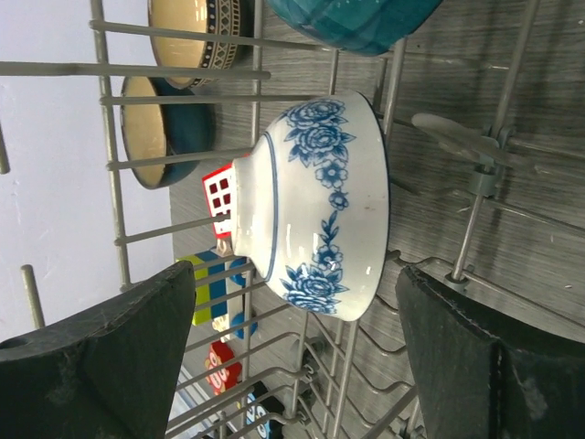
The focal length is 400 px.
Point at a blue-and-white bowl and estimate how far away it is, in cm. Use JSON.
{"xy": [323, 206], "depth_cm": 15.6}
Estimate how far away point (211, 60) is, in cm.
30.9
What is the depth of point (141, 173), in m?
0.44
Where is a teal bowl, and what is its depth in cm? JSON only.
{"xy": [355, 18], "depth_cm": 13.9}
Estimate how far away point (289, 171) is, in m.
0.16
